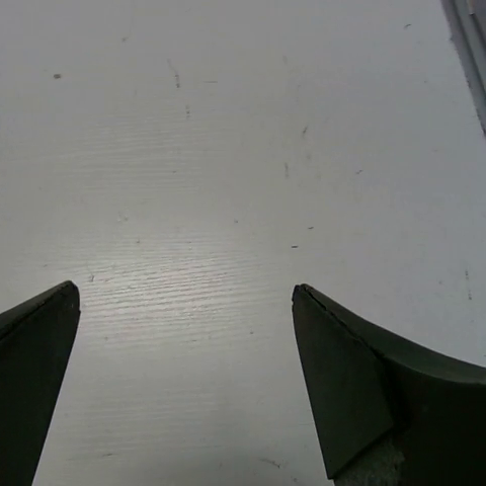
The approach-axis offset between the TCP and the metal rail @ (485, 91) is 11.6 in.
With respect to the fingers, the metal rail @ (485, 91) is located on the right.
